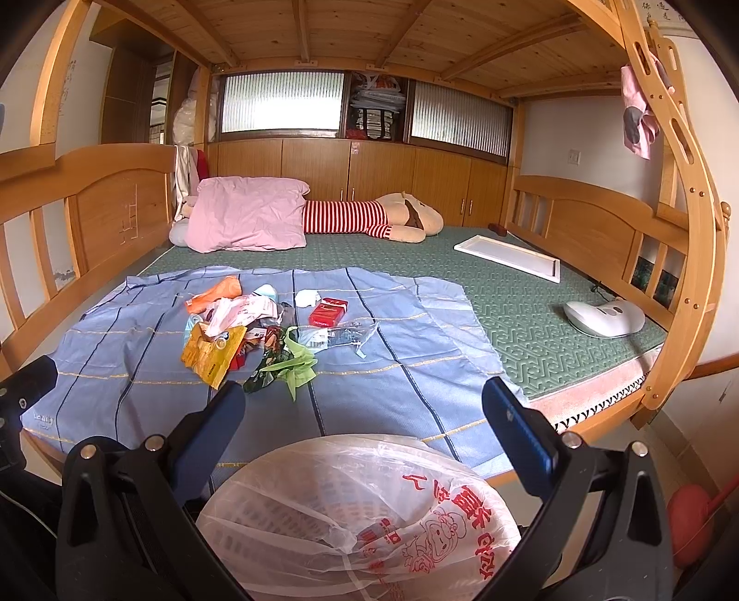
Question: Locate a printed plastic bag with one point. It may not be in the frame, in which case answer "missing".
Answer: x=360, y=518

Question: how far away is the spot at pixel x=510, y=192 from the camera in this shot
Reply in plain English.
Answer: Looking through the camera, the spot at pixel x=510, y=192 is about 1635 millimetres away.

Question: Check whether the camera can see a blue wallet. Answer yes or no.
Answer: No

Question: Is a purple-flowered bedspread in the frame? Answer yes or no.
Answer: No

